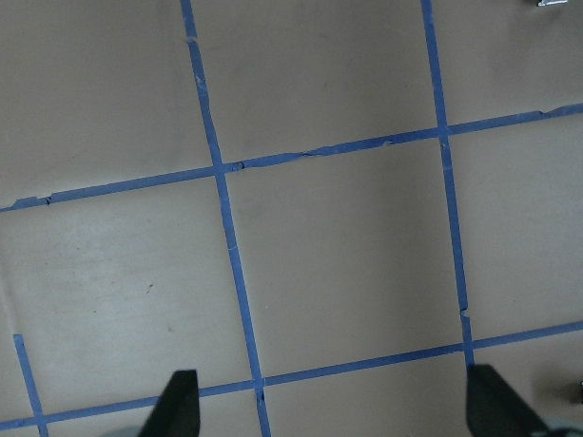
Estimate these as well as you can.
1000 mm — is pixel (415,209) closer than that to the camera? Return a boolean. true
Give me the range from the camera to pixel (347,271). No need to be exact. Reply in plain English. That's 478 mm.
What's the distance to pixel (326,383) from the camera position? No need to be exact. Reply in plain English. Pixel (326,383) sits about 496 mm away.
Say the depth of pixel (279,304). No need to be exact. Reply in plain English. I'd say 482 mm.
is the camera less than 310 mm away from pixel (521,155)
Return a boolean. false
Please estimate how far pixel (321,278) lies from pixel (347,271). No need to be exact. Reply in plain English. I'd say 29 mm.
